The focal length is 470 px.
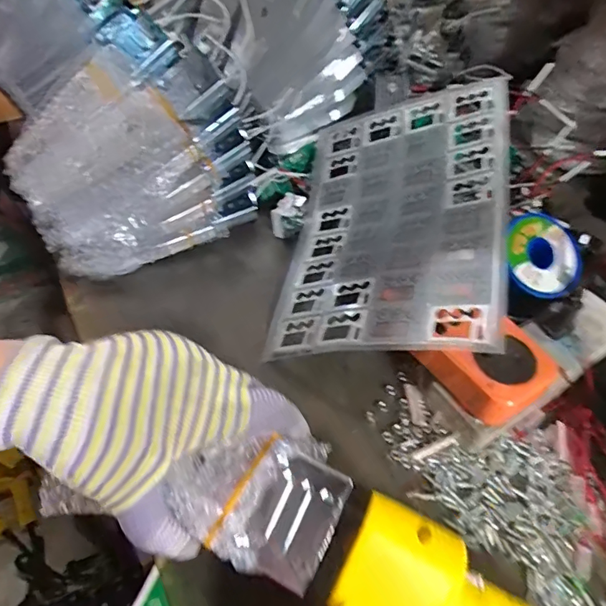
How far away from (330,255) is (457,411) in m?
0.17

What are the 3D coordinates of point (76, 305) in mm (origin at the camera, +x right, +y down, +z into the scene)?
(-198, 2, 414)

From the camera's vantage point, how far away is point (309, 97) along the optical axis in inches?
18.88

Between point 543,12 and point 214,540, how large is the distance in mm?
732

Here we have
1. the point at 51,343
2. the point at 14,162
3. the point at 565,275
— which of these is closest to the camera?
the point at 51,343

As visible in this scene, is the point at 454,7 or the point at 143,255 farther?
the point at 454,7

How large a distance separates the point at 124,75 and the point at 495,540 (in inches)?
17.99

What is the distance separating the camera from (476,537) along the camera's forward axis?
304mm

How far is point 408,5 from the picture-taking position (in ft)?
1.88

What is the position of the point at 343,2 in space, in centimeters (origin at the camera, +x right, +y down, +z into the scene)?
(3.6, -26.5, 41.7)

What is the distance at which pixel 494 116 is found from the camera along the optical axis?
15.68 inches

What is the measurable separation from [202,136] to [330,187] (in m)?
0.14

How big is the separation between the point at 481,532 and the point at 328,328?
16.9cm

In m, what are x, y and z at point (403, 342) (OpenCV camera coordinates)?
(0.067, 0.026, 0.314)

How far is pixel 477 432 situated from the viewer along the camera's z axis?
0.33m

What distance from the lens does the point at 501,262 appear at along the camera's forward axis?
0.33 meters

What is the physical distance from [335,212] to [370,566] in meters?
0.31

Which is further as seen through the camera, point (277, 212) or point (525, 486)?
point (277, 212)

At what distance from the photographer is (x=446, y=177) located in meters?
0.40

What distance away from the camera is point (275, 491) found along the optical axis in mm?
248

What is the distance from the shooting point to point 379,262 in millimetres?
376

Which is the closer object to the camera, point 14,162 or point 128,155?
point 128,155

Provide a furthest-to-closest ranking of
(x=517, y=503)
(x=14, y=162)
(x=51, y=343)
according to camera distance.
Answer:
(x=14, y=162), (x=517, y=503), (x=51, y=343)
